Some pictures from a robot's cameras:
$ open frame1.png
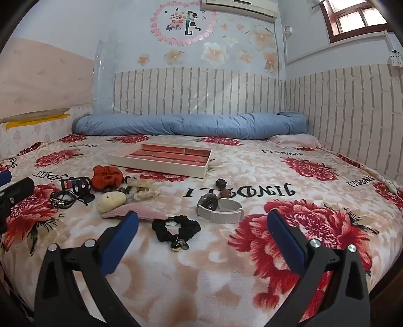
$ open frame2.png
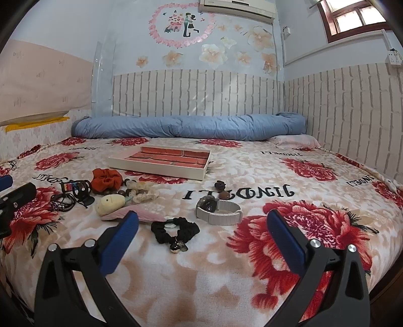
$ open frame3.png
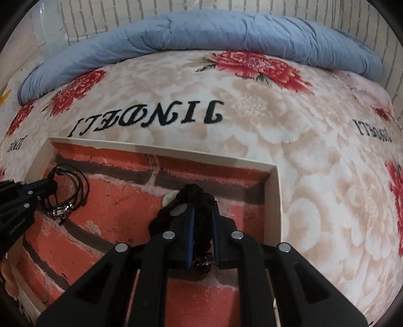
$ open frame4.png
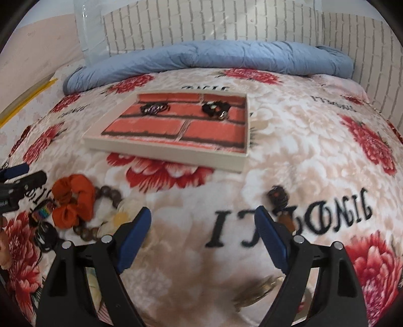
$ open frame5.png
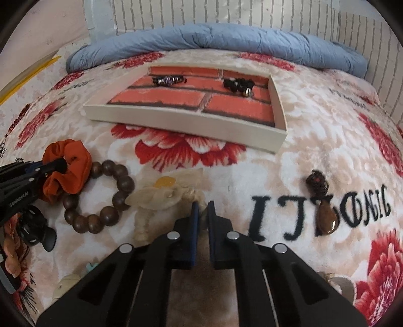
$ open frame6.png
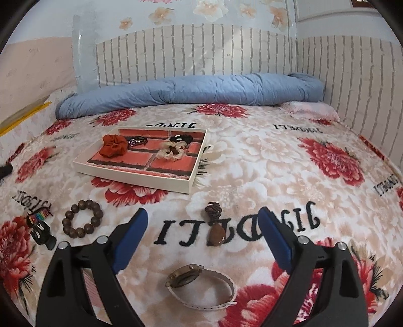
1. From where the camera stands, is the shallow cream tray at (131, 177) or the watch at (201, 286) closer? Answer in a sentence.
The watch is in front.
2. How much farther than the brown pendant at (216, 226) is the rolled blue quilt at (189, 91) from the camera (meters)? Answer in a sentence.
That's about 0.600 m.
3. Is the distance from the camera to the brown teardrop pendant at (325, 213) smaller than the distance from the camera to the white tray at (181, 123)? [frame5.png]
yes
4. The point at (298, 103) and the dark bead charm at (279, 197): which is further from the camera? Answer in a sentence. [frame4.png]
It would be the point at (298, 103).
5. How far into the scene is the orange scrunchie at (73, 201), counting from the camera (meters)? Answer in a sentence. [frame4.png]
That's 0.166 m.
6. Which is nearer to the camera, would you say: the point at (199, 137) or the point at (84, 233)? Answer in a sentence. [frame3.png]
The closer one is the point at (84, 233).
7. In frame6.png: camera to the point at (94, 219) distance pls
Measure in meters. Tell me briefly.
Depth: 0.211 m.
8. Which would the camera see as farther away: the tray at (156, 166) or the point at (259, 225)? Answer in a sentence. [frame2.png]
The tray at (156, 166) is further.
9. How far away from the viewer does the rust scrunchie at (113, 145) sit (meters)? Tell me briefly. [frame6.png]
Depth: 0.380 m.
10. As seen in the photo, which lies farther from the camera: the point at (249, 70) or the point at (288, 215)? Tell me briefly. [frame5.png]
Farther: the point at (249, 70)
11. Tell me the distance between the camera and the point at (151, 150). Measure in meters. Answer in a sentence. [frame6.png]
It's about 0.422 m away.
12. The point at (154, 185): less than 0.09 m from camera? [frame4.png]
no
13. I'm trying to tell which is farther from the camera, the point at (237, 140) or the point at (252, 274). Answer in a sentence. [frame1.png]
The point at (237, 140) is further away.
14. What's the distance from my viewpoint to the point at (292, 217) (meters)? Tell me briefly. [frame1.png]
0.241 m.
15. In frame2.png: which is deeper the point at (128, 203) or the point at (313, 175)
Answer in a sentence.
The point at (313, 175) is farther.
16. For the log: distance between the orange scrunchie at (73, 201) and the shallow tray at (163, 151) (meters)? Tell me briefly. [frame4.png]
About 0.164 m.
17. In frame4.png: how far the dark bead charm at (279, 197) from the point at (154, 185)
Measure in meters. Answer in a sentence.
I get 0.169 m.
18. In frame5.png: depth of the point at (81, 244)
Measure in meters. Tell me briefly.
0.105 m from the camera.
